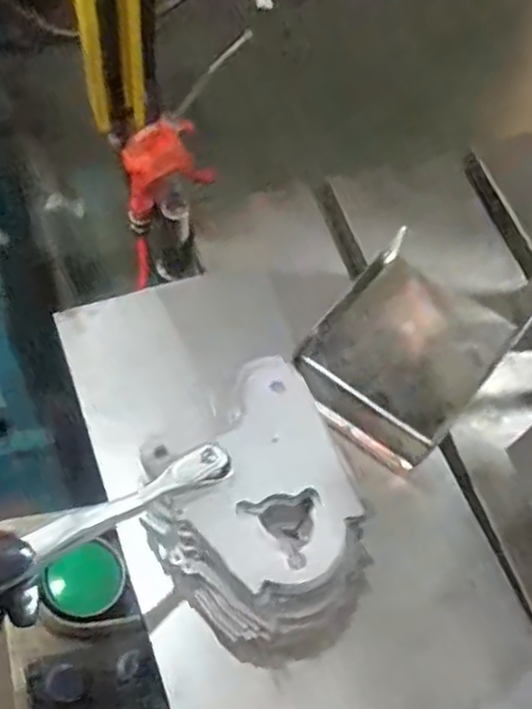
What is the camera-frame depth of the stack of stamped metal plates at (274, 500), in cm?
51.9
